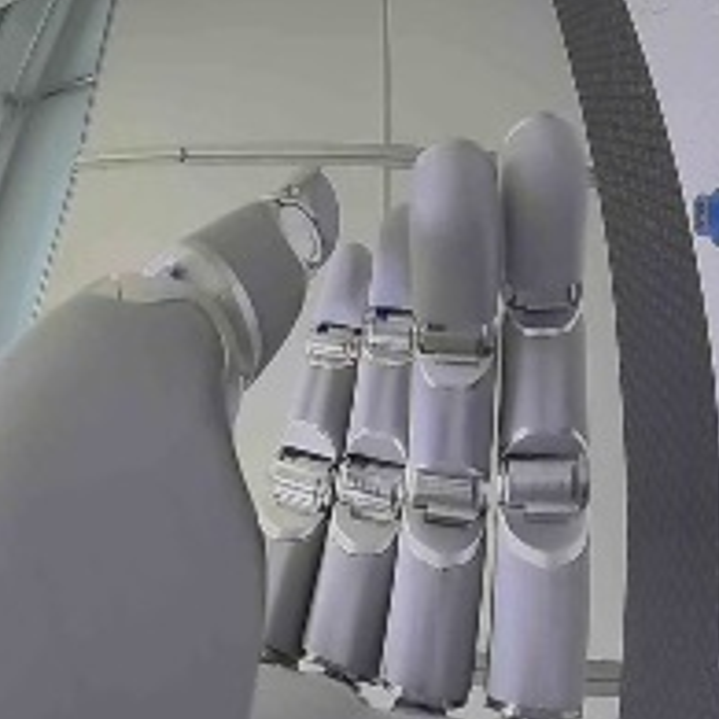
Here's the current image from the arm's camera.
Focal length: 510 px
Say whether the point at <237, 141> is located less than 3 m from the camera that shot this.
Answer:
Yes
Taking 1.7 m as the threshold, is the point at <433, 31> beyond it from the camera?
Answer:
No
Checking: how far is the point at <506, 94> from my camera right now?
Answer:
I'd say 1.159 m.
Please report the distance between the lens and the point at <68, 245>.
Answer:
That's 1.130 m.
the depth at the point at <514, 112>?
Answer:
Somewhere near 1.137 m.
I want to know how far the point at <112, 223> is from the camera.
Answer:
Maybe 1.142 m.
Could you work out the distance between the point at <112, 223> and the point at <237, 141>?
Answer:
I get 0.362 m.
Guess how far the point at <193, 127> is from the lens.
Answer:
That's 1.211 m.
